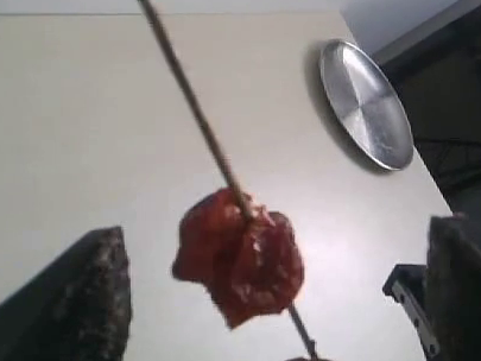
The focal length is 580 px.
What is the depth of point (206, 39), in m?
0.611
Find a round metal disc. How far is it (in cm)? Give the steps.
Location: (366, 105)
Edges: (329, 43), (403, 167)
Apparent size = √((403 - 329)² + (167 - 43)²) = 144 px
Real size ≈ 19.7 cm
Distance from the camera = focal length · real size / apparent size = 580 · 19.7 / 144 = 79.3 cm
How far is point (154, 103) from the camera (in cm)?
51.0
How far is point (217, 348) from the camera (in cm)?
43.6
